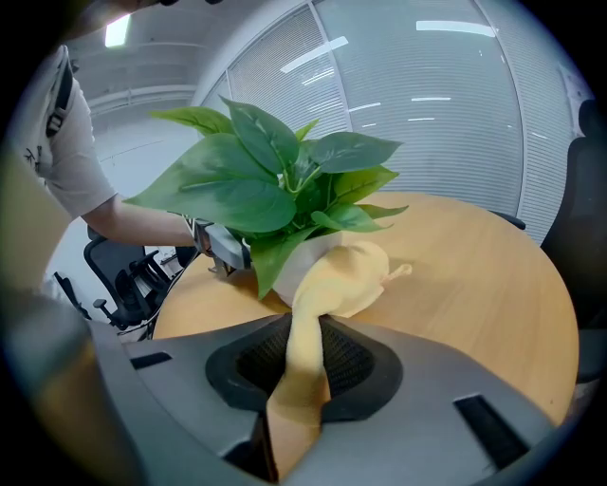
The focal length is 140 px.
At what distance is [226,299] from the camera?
0.215 metres

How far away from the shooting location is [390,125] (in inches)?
24.63

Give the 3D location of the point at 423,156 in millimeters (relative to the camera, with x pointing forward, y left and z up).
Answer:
(606, -675, 491)

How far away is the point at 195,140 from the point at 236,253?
276.5 centimetres

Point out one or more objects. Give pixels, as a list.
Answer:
- yellow cloth [346, 275]

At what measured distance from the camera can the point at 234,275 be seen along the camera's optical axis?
0.276 m

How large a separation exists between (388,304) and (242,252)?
0.176 m

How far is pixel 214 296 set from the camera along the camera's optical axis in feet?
0.742

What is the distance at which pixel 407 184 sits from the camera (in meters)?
0.735

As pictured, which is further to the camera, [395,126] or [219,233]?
[395,126]

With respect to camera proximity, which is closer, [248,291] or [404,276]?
[404,276]

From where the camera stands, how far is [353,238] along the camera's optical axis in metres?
0.310

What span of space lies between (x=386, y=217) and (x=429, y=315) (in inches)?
12.51

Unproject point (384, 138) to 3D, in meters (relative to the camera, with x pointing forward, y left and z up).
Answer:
(0.682, -0.475, 0.623)

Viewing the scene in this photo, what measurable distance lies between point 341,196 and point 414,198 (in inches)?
23.03

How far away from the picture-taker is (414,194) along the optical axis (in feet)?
1.895

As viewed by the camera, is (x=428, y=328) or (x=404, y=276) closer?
(x=428, y=328)

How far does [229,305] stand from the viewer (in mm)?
201
